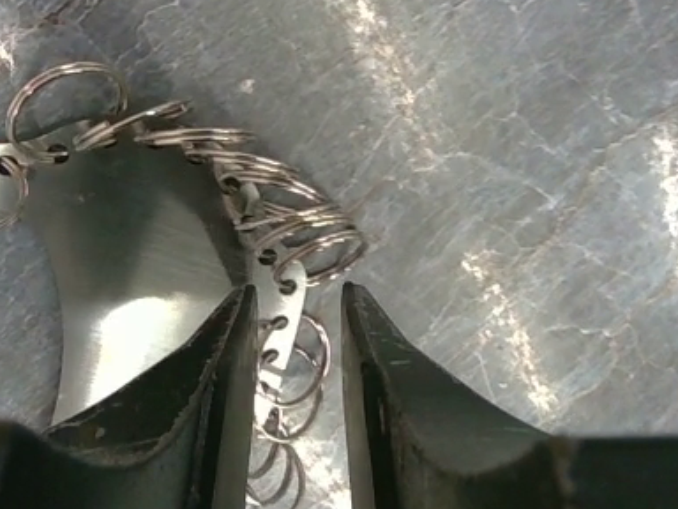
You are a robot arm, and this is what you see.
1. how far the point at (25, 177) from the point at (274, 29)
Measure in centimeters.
about 5.7 cm
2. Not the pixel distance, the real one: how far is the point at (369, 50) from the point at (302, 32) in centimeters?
about 1.5 cm
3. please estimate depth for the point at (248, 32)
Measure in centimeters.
about 13.1 cm
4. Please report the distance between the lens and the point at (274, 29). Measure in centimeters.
about 13.2 cm
